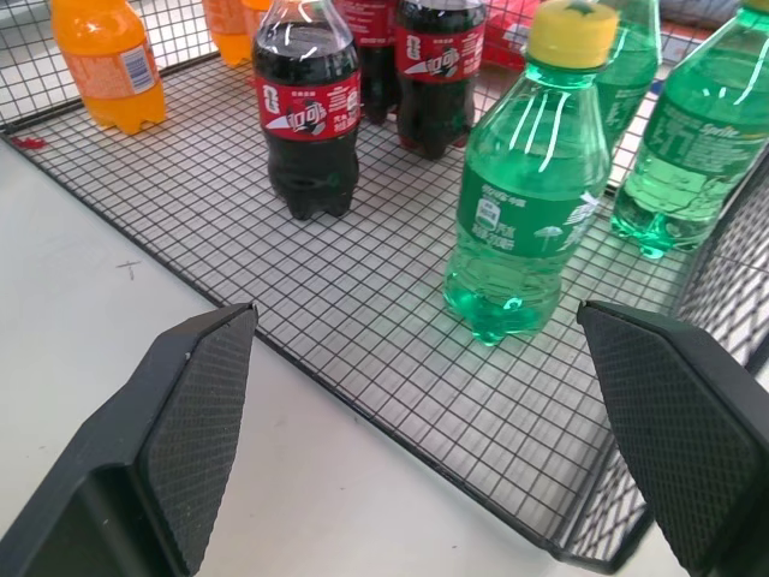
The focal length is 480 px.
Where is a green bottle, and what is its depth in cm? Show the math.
Pixel: (529, 203)
Endpoints: (468, 146), (601, 195)
Span in pixels = √((601 - 468)² + (195 - 146)²) = 142 px
Physical span ≈ 6.0 cm
Distance = focal length × physical span / span in pixels = 480 × 6.0 / 142 = 20.3 cm
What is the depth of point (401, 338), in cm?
26.8
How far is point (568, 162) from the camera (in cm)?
18.7
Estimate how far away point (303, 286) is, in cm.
29.1
